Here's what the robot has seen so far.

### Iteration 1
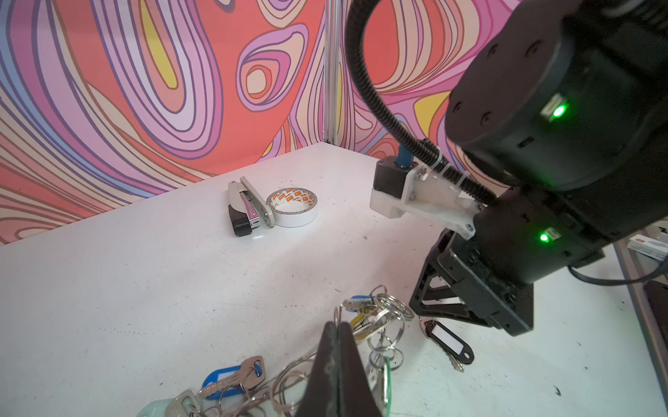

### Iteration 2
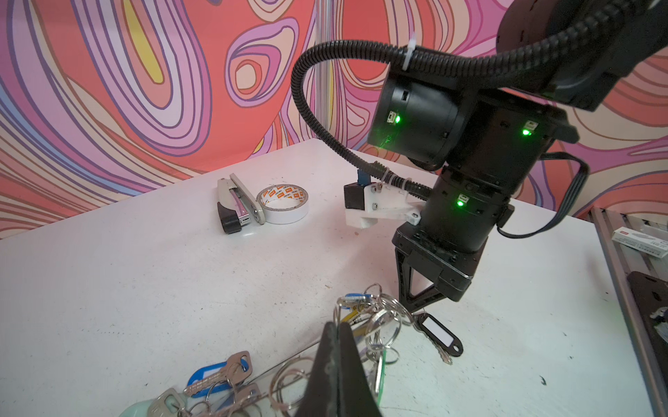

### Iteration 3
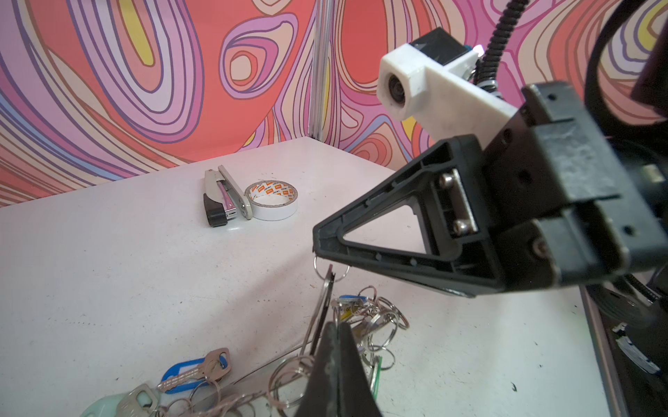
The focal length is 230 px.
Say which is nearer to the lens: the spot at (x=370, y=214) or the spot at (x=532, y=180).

the spot at (x=532, y=180)

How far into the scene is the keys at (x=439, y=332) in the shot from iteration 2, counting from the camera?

approx. 0.247 meters

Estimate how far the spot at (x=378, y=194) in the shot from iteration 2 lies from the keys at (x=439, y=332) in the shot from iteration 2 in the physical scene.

approx. 0.151 meters

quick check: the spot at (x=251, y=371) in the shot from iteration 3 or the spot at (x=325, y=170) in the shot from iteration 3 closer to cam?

the spot at (x=251, y=371) in the shot from iteration 3

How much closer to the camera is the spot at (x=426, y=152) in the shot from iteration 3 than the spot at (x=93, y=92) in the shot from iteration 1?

0.275 meters

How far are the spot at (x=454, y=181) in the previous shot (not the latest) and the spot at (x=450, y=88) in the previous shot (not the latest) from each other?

approx. 0.066 meters

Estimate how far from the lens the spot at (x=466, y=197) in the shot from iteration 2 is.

approx. 0.180 meters

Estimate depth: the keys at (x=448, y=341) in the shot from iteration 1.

approx. 0.244 meters

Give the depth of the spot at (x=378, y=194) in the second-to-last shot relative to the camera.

approx. 0.250 meters

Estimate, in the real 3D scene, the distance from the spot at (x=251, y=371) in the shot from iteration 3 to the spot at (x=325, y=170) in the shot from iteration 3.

approx. 0.435 meters

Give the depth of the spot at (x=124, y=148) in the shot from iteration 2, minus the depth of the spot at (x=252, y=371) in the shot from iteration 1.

0.230 meters

